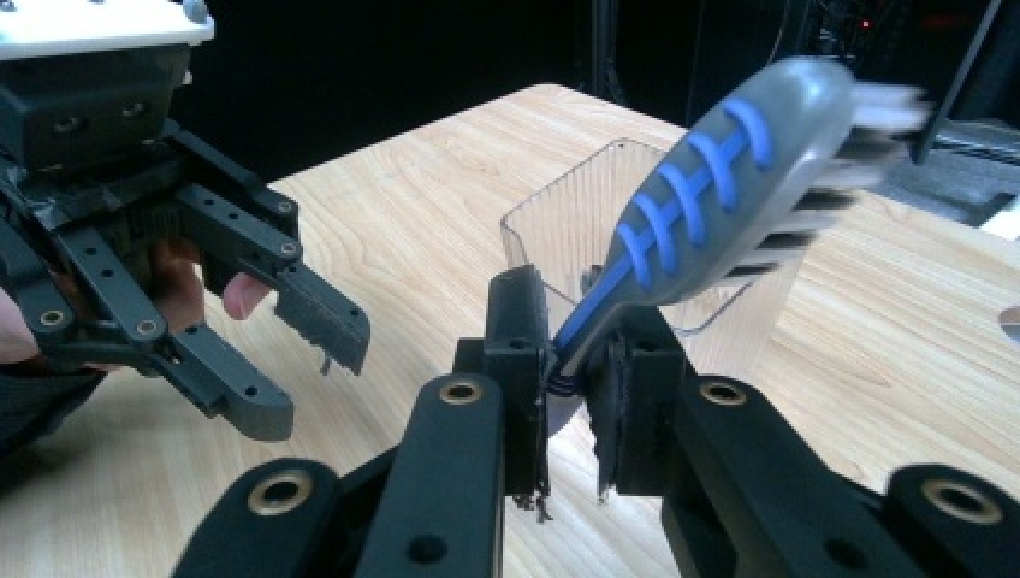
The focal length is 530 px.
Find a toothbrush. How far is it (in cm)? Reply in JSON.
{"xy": [792, 143], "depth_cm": 5.0}
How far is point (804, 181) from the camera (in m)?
0.05
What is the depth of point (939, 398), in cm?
27.2
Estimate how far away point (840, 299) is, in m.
0.33
